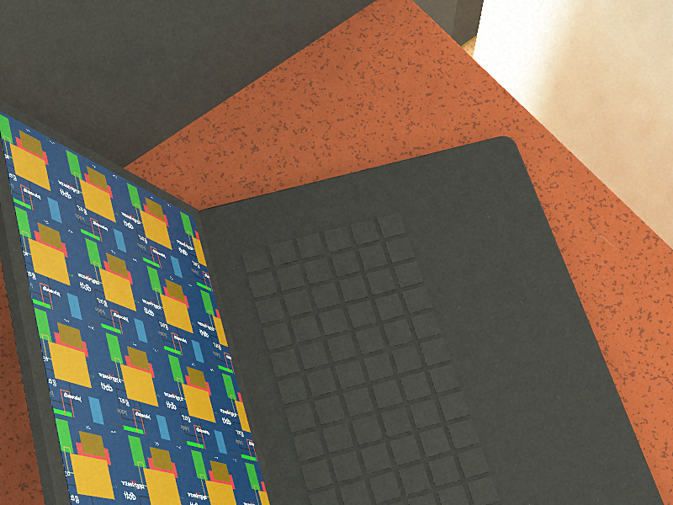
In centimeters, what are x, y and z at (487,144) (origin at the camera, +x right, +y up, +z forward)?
(10.6, 7.6, 83.2)

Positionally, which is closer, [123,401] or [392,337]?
[123,401]

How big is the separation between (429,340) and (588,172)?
17.8 cm

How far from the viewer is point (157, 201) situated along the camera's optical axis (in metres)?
0.757

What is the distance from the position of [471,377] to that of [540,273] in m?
0.088

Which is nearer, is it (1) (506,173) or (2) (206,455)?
(2) (206,455)

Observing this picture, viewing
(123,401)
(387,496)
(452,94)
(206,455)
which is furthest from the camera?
(452,94)

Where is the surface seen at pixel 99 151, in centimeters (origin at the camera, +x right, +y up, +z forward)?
(-16.0, 6.8, 79.8)

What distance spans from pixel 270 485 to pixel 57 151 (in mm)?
238

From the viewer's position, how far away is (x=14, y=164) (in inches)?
24.55

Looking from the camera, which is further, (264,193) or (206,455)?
(264,193)

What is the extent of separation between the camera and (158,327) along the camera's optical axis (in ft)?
2.246

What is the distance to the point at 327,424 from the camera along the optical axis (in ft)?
2.433

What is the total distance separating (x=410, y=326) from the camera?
30.37 inches

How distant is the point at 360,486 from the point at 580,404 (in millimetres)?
149

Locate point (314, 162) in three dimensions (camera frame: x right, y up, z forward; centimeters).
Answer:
(-1.6, 6.3, 83.8)

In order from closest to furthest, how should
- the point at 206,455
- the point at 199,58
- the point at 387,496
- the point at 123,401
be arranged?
the point at 123,401 → the point at 206,455 → the point at 387,496 → the point at 199,58

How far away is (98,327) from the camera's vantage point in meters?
0.626

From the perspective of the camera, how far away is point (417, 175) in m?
0.821

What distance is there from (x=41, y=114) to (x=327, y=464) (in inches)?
10.93

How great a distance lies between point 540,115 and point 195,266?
0.477 metres

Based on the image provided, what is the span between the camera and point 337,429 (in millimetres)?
739

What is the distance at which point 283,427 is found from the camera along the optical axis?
2.430 ft
